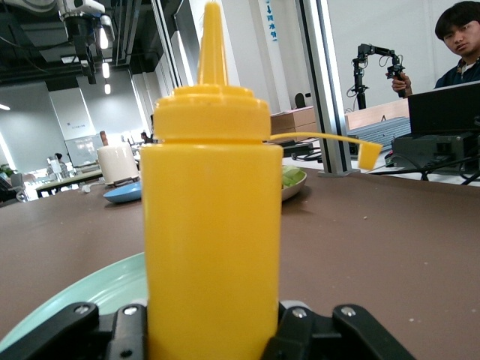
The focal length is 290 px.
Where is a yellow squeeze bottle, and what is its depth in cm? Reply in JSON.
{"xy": [212, 176], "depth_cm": 7.8}
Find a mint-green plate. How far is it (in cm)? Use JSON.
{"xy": [117, 285], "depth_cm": 28.9}
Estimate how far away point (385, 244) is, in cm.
27.3
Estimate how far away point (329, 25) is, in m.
0.480
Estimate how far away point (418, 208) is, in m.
0.336
